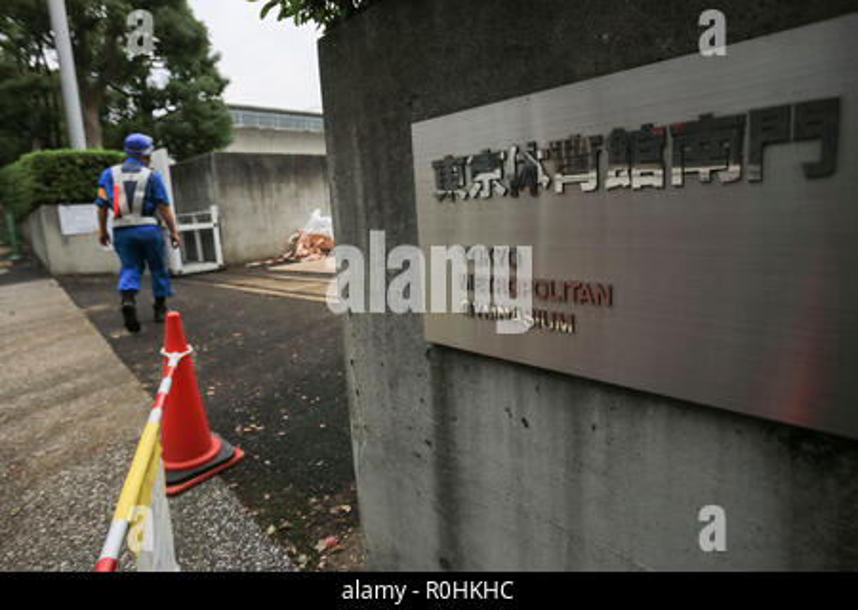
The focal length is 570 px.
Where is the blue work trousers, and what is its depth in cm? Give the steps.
Position in the image: (140, 256)
Endpoints: (128, 227), (159, 296)
Span in the image = sqrt((159 - 128)^2 + (296 - 227)^2) = 76 px
True span ≈ 62.4 cm
Distance from the camera = focal length * true span / span in the image = 570 * 62.4 / 76 = 468.0 cm
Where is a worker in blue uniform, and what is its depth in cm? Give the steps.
Position in the image: (138, 225)
Endpoints: (128, 136), (138, 330)
Span in the image = sqrt((138 - 128)^2 + (330 - 136)^2) = 194 px
True span ≈ 159.6 cm
Distance from the camera = focal length * true span / span in the image = 570 * 159.6 / 194 = 468.9 cm
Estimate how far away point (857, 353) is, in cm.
140.5
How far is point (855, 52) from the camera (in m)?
1.35
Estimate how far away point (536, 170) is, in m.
1.67
